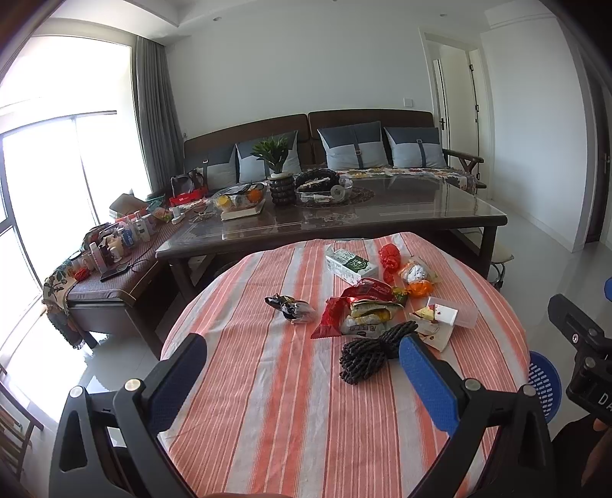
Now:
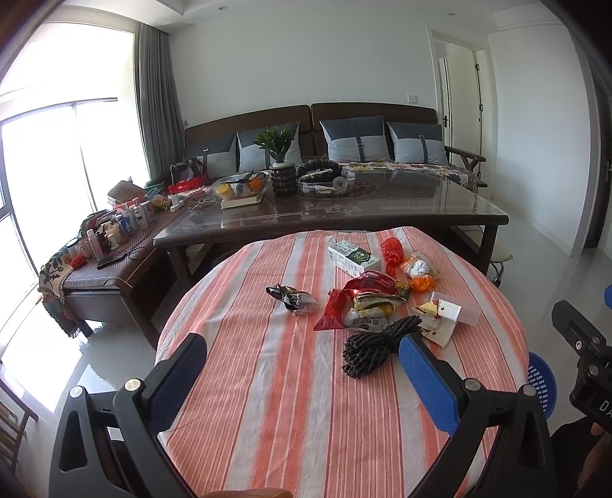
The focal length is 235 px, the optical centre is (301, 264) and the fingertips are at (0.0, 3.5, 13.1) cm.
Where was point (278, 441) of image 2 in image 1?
[277, 446]
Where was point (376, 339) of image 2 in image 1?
[372, 345]
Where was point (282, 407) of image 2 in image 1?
[281, 413]
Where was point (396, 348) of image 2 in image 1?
[393, 352]
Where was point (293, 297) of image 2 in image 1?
[291, 307]
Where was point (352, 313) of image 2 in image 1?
[349, 321]
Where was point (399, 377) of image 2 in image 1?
[396, 381]
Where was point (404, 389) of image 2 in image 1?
[402, 392]
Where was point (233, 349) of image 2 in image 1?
[234, 358]
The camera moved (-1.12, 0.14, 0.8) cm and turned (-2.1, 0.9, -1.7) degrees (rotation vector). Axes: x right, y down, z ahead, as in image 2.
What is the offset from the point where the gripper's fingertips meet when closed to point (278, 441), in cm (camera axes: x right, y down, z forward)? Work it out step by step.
In image 1: (277, 446)
Lens distortion: too large to triangulate
Depth by eye ~ 21.1 cm
Right of the camera ~ -2.6 cm
Down from the camera ~ 20.0 cm
From the fingertips = (right, down, depth) - fingertips = (-2.6, 20.0, 21.1) - (0.0, 3.5, 13.1) = (-2.6, 16.5, 8.0) cm
Between the fingers? no
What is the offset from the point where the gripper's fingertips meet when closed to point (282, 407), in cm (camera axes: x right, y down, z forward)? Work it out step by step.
In image 1: (281, 413)
Lens distortion: too large to triangulate
Depth by eye ~ 24.9 cm
Right of the camera ~ -2.4 cm
Down from the camera ~ 17.4 cm
From the fingertips = (right, down, depth) - fingertips = (-2.4, 17.4, 24.9) - (0.0, 3.5, 13.1) = (-2.4, 13.9, 11.8) cm
Between the fingers? no
